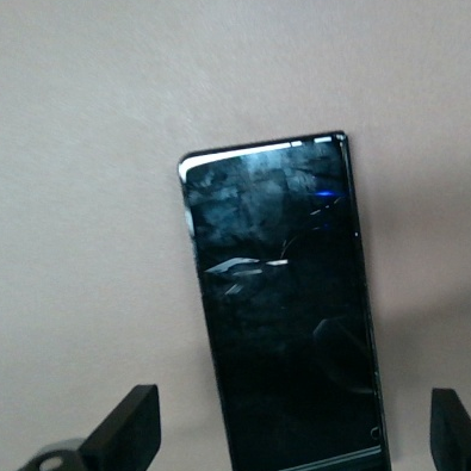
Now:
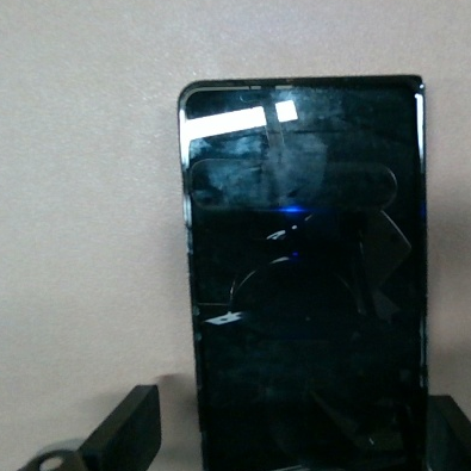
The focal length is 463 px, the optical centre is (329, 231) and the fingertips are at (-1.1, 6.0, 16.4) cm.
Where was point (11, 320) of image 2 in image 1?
[76, 330]
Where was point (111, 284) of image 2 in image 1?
[144, 297]
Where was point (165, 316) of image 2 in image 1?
[185, 316]
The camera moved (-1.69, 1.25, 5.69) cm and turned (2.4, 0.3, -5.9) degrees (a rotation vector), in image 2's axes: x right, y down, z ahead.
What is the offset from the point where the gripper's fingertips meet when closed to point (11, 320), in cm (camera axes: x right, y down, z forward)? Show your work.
Match in image 1: (76, 330)
Lens distortion: small
With the camera's turn undone = (76, 330) rotated by (-2.4, -0.3, 5.9) degrees = (61, 324)
Parallax in x = 61 - 11 = 50 px
Pixels from centre = 61 - 329 = -268 px
Depth = (focal length * move right - pixels from centre * move ahead) / parallax = (463 * (-1.69) - (-268) * 5.69) / 50 = (-782.47 - (-1524.92)) / 50 = 742.45 / 50 = 14.8 cm
Right of the camera = (x - centre x) * depth / focal length = (11 - 329) * 14.8 / 463 = -10.2 cm
Down from the camera = (y - centre y) * depth / focal length = (320 - 231) * 14.8 / 463 = 2.8 cm
Offset = (right, down, depth) - fingertips = (-10.2, 2.8, 14.8) - (-1.1, 6.0, 16.4) = (-9.1, -3.2, -1.6) cm
Is that point where the fingertips would close? no
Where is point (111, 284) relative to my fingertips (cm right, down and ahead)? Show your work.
Match in image 1: (144, 297)
Lens distortion: small
With the camera's turn undone = (144, 297) rotated by (-2.4, -0.3, 5.9) degrees = (133, 297)
Parallax in x = 133 - 111 = 22 px
Pixels from centre = 133 - 329 = -196 px
Depth = (focal length * move right - pixels from centre * move ahead) / parallax = (463 * (-1.69) - (-196) * 5.69) / 22 = (-782.47 - (-1115.24)) / 22 = 332.77 / 22 = 15.1 cm
Right of the camera = (x - centre x) * depth / focal length = (111 - 329) * 15.1 / 463 = -7.1 cm
Down from the camera = (y - centre y) * depth / focal length = (284 - 231) * 15.1 / 463 = 1.7 cm
Offset = (right, down, depth) - fingertips = (-7.1, 1.7, 15.1) - (-1.1, 6.0, 16.4) = (-6.0, -4.3, -1.3) cm
Is that point where the fingertips would close? no
